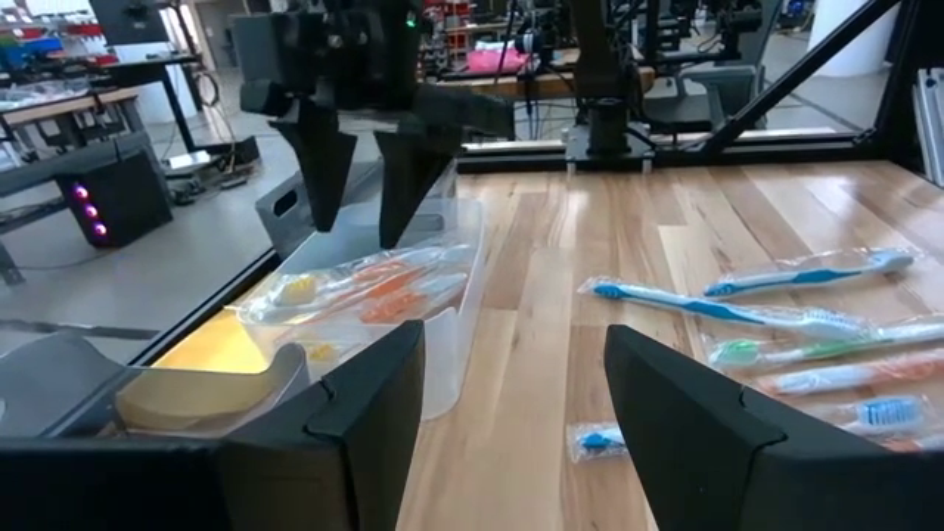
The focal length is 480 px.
Aligning the TCP with the green-and-white toothbrush at (739, 353) requires a shift to the right.
In the gripper's frame, the green-and-white toothbrush at (739, 353) sits relative to its pointing line, up or down, at 0.106m down.
Looking down the gripper's axis, the fingertips are behind the green-and-white toothbrush at (739, 353) by 0.185m.
